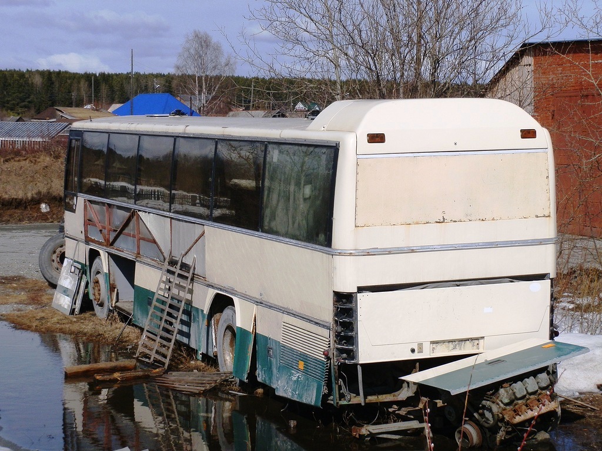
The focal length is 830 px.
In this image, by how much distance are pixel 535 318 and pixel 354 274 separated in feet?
6.16

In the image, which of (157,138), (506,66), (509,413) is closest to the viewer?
(509,413)

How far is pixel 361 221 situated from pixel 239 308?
2.45 m

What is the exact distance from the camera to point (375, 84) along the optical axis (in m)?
15.1

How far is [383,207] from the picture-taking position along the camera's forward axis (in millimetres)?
7301

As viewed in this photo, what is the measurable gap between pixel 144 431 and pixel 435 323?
9.97 ft

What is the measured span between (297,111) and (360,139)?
366 inches

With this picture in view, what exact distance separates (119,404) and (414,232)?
393cm

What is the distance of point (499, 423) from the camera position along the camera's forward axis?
23.2 ft

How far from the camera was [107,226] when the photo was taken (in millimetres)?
12992

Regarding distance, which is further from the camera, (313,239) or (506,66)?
(506,66)

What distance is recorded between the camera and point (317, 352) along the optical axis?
757 centimetres

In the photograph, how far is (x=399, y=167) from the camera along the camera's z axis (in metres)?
7.36

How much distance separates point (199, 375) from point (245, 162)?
266 cm

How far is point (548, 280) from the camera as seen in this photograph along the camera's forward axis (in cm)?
785

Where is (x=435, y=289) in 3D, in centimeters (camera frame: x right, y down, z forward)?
(121, 57, 741)

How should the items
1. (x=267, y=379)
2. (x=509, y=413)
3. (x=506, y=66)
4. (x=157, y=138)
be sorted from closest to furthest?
(x=509, y=413), (x=267, y=379), (x=157, y=138), (x=506, y=66)

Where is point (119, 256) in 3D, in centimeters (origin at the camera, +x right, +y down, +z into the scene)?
(-280, 48, 1274)

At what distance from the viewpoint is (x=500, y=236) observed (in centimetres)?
766

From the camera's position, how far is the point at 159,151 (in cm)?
1121

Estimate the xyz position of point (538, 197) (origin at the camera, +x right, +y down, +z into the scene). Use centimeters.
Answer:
(224, -26, 779)

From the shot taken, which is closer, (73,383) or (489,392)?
(489,392)
